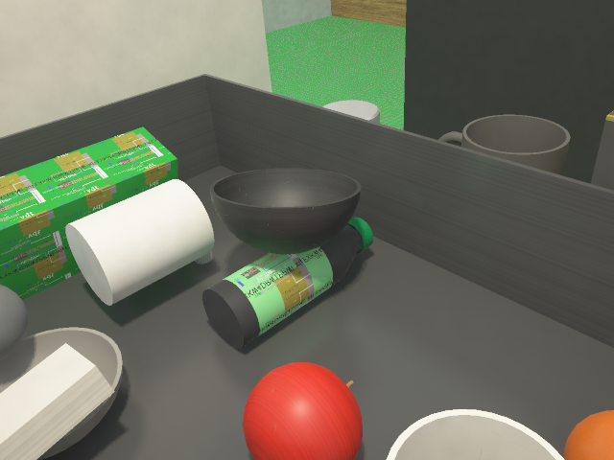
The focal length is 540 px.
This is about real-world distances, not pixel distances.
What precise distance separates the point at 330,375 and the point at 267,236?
0.11 m

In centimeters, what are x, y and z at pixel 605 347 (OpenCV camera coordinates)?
(21.4, 8.4, 38.4)

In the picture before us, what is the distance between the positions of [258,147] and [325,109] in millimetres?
131

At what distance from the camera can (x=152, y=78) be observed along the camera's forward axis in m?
0.70

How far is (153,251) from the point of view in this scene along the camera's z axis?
0.42 meters

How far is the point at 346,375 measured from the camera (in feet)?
1.25

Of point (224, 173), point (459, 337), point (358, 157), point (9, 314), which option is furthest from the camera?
point (224, 173)

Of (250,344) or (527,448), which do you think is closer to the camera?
(527,448)

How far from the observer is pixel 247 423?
0.964ft

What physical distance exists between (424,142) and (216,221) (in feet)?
0.81

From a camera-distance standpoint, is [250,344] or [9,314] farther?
[250,344]

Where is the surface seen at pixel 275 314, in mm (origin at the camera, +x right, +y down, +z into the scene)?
(-23, 64, 404)

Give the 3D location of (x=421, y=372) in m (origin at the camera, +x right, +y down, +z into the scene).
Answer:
(0.081, 0.100, 0.378)

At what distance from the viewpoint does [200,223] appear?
43.9cm

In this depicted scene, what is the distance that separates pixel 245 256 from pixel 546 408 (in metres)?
0.29

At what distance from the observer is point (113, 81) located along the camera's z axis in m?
0.67

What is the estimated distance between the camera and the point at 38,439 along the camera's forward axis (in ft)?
0.96

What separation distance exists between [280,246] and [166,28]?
44.0cm

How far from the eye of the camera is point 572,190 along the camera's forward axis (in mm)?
356

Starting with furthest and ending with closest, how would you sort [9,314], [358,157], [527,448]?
[358,157], [9,314], [527,448]

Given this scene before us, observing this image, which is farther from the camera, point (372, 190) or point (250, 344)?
point (372, 190)

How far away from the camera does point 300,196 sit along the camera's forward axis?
1.524 feet

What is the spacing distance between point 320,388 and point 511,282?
21.1cm
